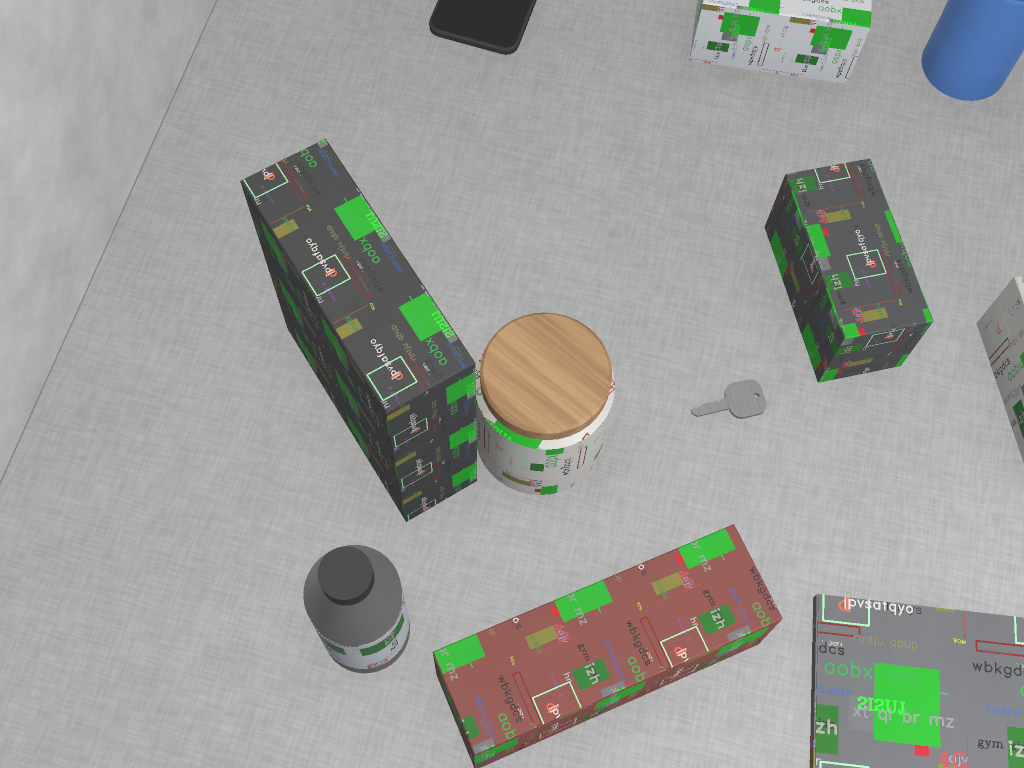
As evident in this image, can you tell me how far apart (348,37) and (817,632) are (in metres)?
0.572

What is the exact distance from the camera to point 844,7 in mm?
955

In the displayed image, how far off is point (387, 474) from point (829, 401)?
1.034ft

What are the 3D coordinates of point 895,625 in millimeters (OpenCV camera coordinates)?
(246, 155, 834)

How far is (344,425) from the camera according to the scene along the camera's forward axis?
35.11 inches

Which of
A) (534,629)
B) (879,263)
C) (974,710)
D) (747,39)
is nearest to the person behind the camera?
(534,629)

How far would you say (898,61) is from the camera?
3.353 feet

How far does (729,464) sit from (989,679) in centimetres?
21.3

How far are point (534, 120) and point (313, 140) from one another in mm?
169

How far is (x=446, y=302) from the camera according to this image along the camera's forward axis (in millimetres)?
930

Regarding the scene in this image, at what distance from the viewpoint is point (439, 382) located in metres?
0.692

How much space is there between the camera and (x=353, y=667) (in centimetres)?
81.0

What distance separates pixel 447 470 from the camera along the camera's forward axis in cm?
82.3

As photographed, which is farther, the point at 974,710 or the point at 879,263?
the point at 879,263

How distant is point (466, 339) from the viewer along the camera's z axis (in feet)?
3.016

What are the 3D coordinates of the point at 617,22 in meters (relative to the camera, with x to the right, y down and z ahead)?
(0.084, -0.287, 1.031)

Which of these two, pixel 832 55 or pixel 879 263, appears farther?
pixel 832 55
